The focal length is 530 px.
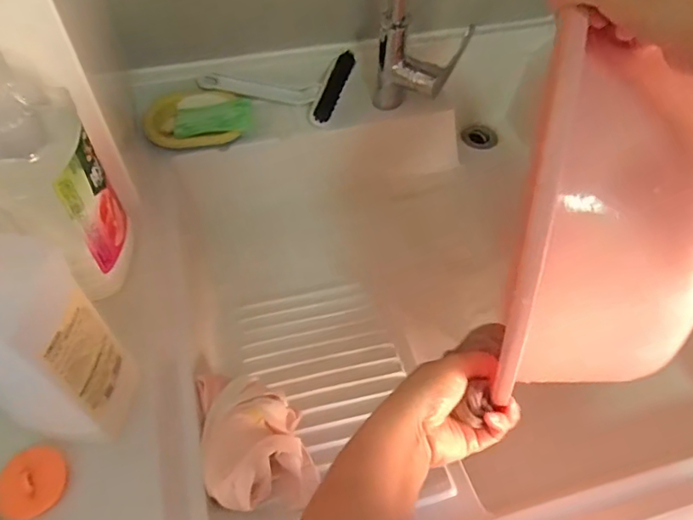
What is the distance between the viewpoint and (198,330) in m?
0.61

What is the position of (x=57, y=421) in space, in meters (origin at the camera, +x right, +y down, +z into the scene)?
(-0.251, 0.140, 0.462)

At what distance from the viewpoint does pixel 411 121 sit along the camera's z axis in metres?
0.77

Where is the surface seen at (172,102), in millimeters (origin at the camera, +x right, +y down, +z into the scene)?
(-234, -212, 715)

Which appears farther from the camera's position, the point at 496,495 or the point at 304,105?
the point at 304,105

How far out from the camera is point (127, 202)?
59.1 centimetres

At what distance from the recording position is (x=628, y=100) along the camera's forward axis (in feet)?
1.12

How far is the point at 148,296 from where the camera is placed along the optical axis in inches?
23.09

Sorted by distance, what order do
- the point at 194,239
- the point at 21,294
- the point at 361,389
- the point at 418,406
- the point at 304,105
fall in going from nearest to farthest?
the point at 21,294, the point at 418,406, the point at 361,389, the point at 194,239, the point at 304,105

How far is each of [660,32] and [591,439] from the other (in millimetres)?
471

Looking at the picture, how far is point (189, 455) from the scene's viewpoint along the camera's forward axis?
48.5 centimetres

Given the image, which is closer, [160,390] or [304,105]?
[160,390]

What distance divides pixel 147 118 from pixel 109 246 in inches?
9.83

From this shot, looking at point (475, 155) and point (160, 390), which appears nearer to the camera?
point (160, 390)

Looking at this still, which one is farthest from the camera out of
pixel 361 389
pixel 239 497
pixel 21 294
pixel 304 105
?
pixel 304 105

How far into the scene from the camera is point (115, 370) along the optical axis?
0.46 meters

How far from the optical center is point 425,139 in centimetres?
79.2

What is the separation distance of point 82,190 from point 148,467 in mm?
249

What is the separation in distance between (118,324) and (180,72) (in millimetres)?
378

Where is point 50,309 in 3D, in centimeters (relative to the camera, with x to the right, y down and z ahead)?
(-20.1, 3.4, 36.1)

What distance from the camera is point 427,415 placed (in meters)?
0.40

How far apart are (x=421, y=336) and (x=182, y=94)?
0.45 m

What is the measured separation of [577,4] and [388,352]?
390mm
